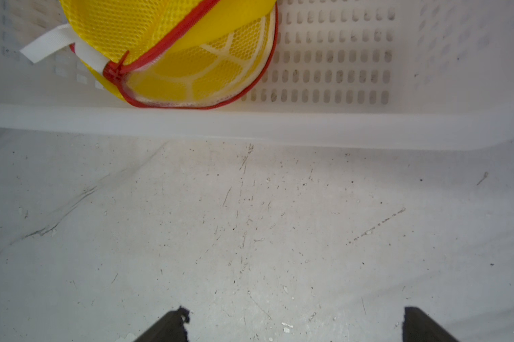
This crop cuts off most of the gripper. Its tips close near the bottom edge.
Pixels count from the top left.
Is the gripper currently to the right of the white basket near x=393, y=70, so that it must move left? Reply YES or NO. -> NO
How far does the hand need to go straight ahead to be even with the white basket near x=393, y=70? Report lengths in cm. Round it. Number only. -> 15
